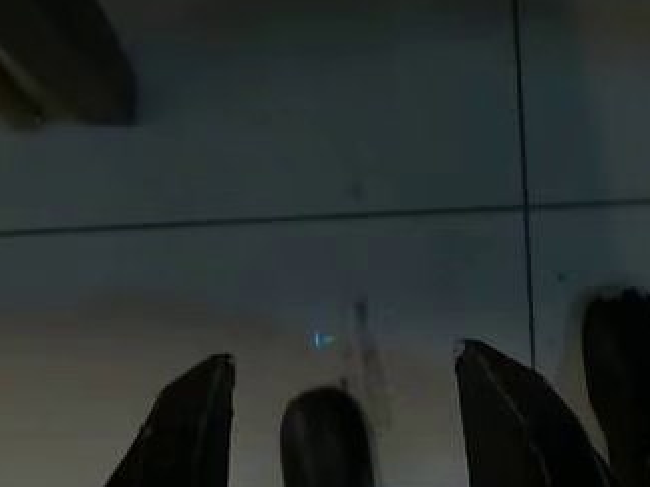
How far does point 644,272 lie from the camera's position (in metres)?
0.690

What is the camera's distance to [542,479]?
8.1cm

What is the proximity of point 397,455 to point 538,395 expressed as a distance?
589 millimetres

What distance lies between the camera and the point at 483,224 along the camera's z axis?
0.675m

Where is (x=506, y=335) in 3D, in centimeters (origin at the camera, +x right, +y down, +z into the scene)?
(14.6, 7.5, 67.4)

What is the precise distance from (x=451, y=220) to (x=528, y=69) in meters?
0.141

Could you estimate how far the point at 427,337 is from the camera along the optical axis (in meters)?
0.666

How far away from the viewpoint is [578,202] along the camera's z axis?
0.686 metres

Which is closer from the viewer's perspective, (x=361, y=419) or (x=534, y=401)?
(x=534, y=401)

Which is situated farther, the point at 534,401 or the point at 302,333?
the point at 302,333

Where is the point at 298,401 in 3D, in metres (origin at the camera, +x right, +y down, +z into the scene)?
(-0.022, 0.127, 0.650)

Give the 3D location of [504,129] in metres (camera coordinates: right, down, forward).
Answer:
(0.145, -0.092, 0.681)

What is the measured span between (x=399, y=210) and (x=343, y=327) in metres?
0.105

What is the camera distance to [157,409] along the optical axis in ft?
0.324

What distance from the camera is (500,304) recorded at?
0.674 m

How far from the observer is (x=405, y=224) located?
2.188 feet

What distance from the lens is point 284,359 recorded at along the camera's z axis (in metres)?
0.651

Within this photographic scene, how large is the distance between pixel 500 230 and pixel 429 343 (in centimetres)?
10.9

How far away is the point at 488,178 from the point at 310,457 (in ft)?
0.873

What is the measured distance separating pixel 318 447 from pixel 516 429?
1.840 ft
